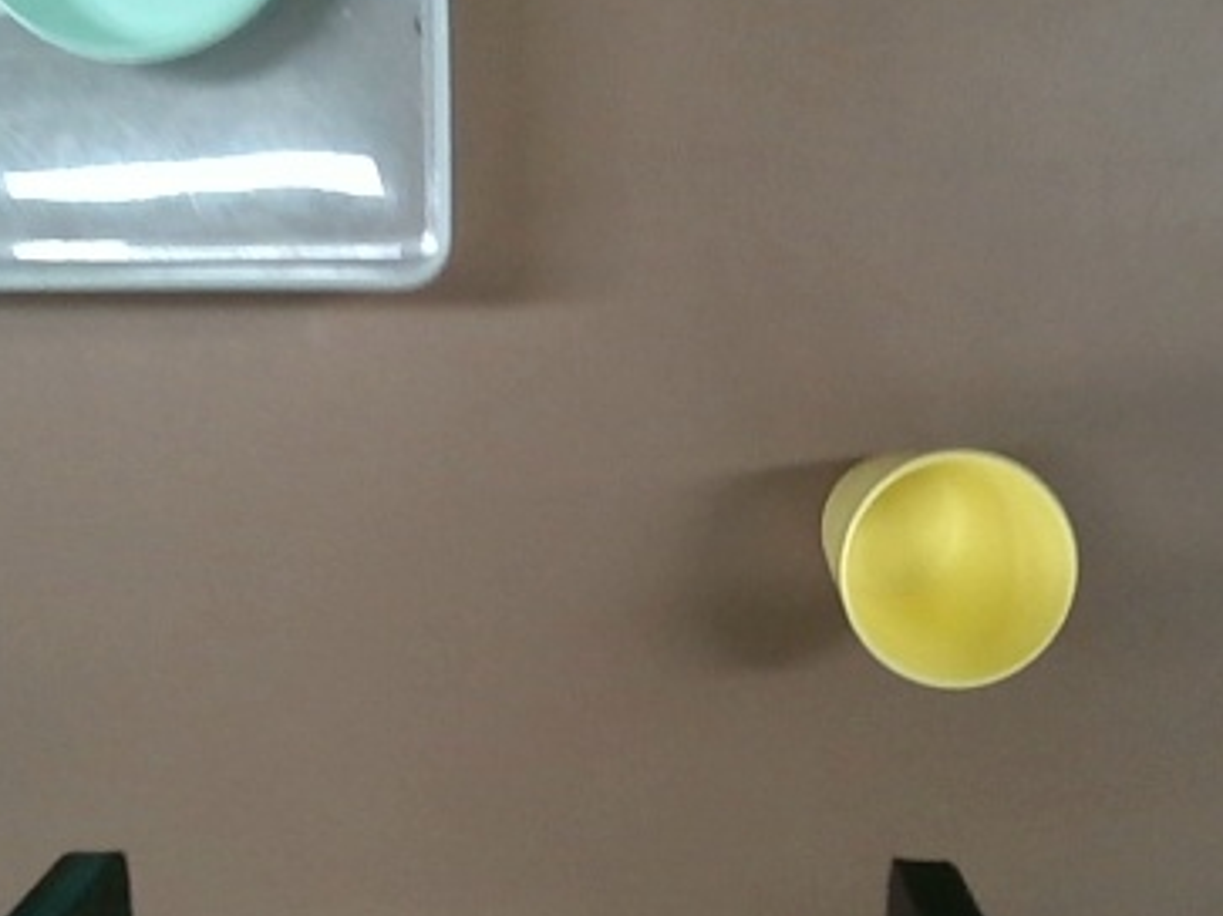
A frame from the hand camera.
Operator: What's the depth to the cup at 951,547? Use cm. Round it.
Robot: 48
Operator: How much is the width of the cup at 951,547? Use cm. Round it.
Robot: 8
